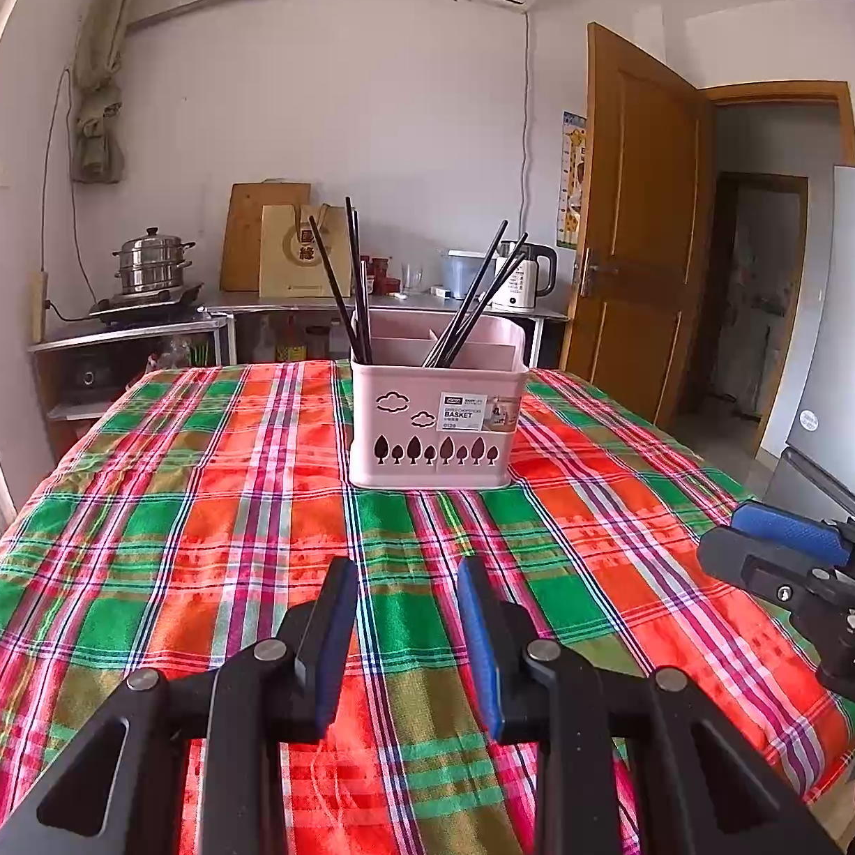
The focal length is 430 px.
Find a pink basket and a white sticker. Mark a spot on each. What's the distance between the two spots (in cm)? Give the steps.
Pink basket: pixel (425, 427), depth ~ 35.9 cm
White sticker: pixel (459, 411), depth ~ 35.4 cm
Offset across the image ~ 3.1 cm
Depth offset = 35.9 - 35.4 = 0.5 cm
Straight-line distance = sqrt(offset across the image**2 + depth offset**2) = sqrt(3.1**2 + 0.5**2) = 3.1 cm
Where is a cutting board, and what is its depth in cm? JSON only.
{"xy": [247, 197], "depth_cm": 133.7}
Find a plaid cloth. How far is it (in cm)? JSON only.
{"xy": [200, 512], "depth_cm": 31.4}
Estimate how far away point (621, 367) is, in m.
1.591
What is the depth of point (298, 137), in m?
1.289
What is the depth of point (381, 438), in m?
0.361
